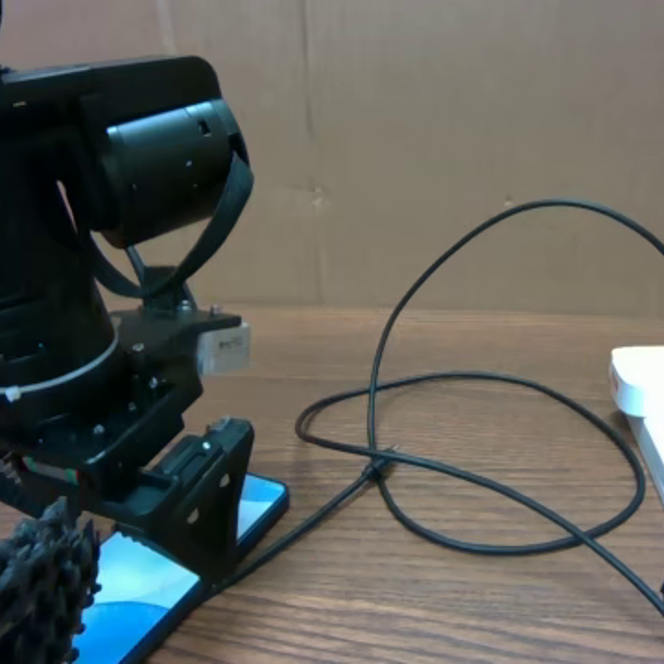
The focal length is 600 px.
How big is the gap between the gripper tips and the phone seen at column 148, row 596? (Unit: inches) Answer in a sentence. The straight-line distance between the gripper tips and the phone seen at column 148, row 596 is 10.1 inches.
